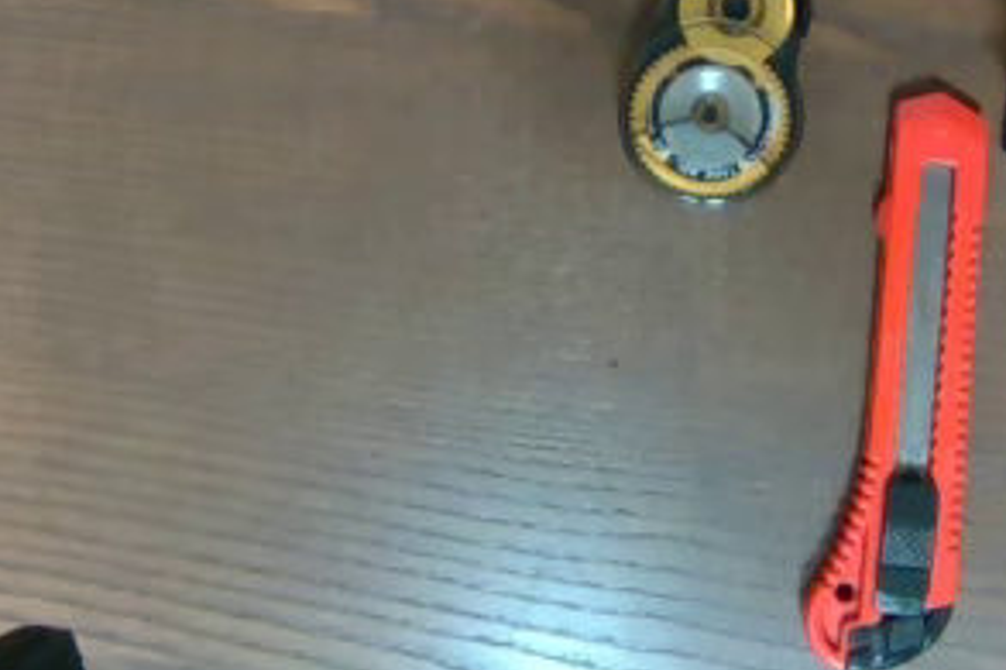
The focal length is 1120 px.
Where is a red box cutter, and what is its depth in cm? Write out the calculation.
Position in the image: (884, 585)
Opposite edges: (869, 666), (969, 108)
Size in pixels = √((969 − 869)² + (666 − 108)²) = 567 px
Actual size ≈ 14.4 cm
Distance from the camera = focal length × actual size / size in pixels = 1120 × 14.4 / 567 = 28.4 cm
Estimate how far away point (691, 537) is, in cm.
29.8
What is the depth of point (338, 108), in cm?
30.3
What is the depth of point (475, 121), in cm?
30.1
